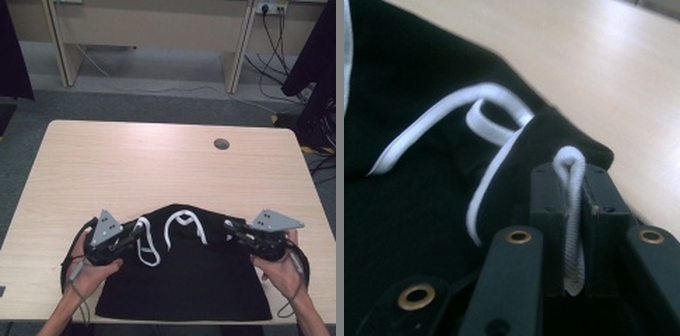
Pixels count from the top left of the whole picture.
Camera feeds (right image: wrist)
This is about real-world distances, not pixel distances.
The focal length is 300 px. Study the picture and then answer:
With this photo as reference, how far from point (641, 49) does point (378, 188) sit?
0.314 metres

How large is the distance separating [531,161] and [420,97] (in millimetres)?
101

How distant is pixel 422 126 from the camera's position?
0.684ft

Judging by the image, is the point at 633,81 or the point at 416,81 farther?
the point at 633,81

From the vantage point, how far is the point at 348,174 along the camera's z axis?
0.214 meters

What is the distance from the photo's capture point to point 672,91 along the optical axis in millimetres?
288

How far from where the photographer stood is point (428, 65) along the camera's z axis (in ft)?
0.652

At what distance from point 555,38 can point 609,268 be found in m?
0.330

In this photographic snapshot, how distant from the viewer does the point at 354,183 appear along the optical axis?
0.696ft

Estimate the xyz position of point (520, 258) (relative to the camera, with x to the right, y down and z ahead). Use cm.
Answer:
(0.2, 1.9, 6.4)

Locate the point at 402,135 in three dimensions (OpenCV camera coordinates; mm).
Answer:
(-73, -22, 211)

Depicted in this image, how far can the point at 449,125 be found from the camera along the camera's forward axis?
21.3 cm

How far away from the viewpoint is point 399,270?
17.4 cm

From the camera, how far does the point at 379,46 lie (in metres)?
0.192

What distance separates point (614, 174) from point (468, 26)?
26.6 centimetres

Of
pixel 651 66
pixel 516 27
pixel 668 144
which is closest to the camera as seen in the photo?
pixel 668 144

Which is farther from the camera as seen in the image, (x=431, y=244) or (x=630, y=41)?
(x=630, y=41)

